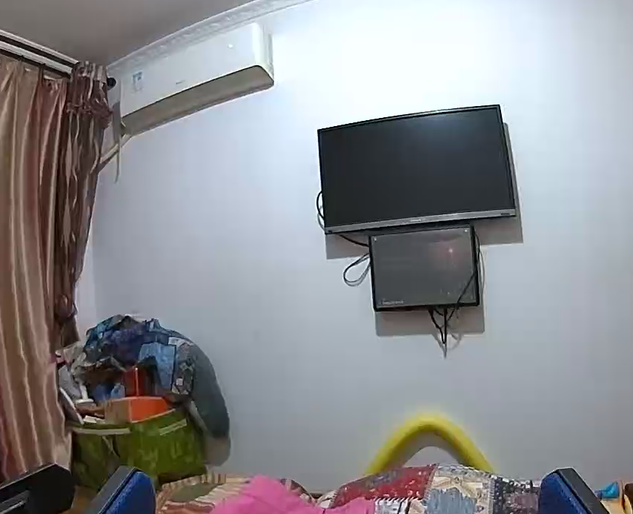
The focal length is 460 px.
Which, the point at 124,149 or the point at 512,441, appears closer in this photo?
the point at 512,441

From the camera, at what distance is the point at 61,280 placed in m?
2.02

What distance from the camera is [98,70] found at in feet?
7.38

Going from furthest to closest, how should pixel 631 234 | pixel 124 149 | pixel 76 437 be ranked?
1. pixel 124 149
2. pixel 76 437
3. pixel 631 234

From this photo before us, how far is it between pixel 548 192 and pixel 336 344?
1.02 meters

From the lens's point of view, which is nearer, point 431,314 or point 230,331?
point 431,314

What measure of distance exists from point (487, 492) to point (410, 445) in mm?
826

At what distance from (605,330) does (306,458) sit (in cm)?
131.2

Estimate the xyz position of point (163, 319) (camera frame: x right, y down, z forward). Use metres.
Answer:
(-0.729, 0.275, 2.080)

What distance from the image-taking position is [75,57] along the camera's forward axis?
2.17 meters

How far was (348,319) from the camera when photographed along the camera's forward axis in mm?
1778

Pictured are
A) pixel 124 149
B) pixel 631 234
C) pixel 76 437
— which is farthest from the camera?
pixel 124 149

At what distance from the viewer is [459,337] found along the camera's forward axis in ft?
5.32

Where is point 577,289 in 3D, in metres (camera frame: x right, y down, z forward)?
(0.950, 0.084, 1.480)

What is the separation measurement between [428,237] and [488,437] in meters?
0.79

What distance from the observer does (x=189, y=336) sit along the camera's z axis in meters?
2.02

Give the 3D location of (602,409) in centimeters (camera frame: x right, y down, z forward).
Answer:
(107.6, 52.8, 140.0)

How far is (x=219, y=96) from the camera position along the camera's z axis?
208.2cm

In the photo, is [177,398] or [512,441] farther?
[177,398]

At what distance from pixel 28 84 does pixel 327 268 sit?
1.82 m

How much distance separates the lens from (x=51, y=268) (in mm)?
1948

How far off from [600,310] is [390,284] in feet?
2.62

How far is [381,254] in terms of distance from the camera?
5.502ft
